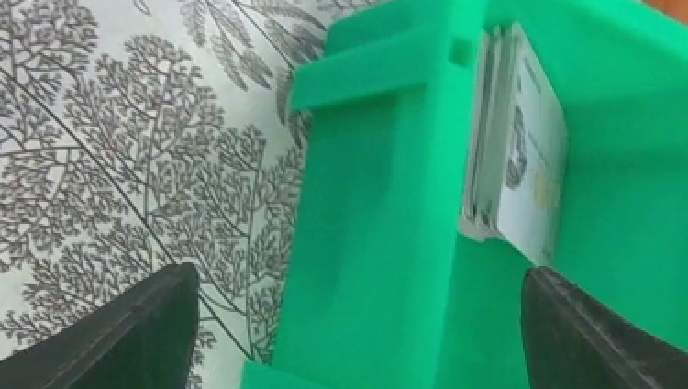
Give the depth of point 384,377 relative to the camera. About 177mm.
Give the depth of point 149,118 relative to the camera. About 220mm.
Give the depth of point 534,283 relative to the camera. About 141mm.
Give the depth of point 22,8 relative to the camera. About 203mm.
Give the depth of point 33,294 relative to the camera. About 203mm.
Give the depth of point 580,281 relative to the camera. About 271mm.
